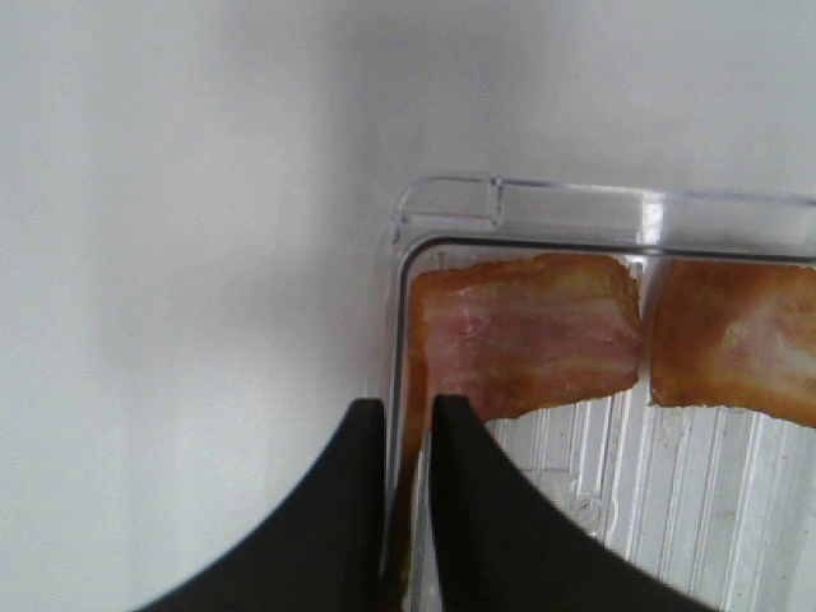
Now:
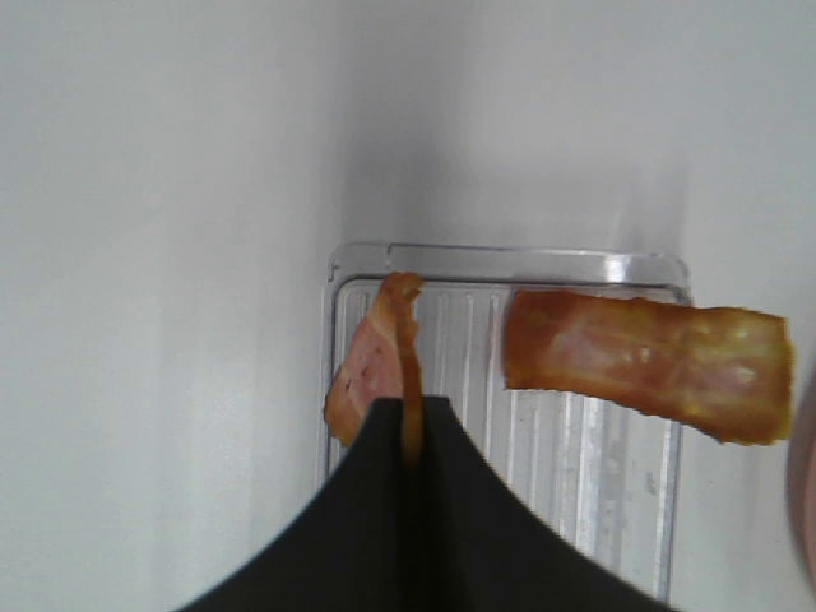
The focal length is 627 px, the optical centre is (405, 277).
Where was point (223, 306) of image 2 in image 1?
[226, 273]
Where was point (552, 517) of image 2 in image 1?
[694, 575]
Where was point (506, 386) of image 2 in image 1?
[653, 401]
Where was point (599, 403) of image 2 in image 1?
[782, 424]
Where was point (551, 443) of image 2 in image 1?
[705, 477]
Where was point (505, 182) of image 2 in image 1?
[668, 83]
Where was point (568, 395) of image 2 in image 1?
[737, 413]
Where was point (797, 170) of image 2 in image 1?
out of view
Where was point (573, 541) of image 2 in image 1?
[723, 608]
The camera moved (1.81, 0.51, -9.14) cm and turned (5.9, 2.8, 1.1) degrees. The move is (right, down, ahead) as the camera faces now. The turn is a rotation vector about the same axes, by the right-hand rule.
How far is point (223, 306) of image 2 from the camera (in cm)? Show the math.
In image 1: (226, 273)
Lens distortion: small
Corrected for the turn = (226, 273) rotated by (-5.9, -2.8, -1.1) degrees = (192, 342)
Parallax in y = 342 - 306 = 36 px
Pixels from centre = 342 - 277 = 65 px
Depth = (focal length * move down - pixels from centre * move ahead) / parallax = (627 * 0.51 - 65 * (-9.14)) / 36 = (319.77 - (-594.1)) / 36 = 913.87 / 36 = 25.4 cm
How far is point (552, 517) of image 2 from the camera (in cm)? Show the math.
In image 1: (694, 575)
Lens distortion: small
Corrected for the turn = (694, 575) rotated by (-5.9, -2.8, -1.1) degrees = (679, 645)
Parallax in y = 645 - 517 = 128 px
Pixels from centre = 645 - 277 = 368 px
Depth = (focal length * move down - pixels from centre * move ahead) / parallax = (627 * 0.51 - 368 * (-9.14)) / 128 = (319.77 - (-3363.52)) / 128 = 3683.29 / 128 = 28.8 cm
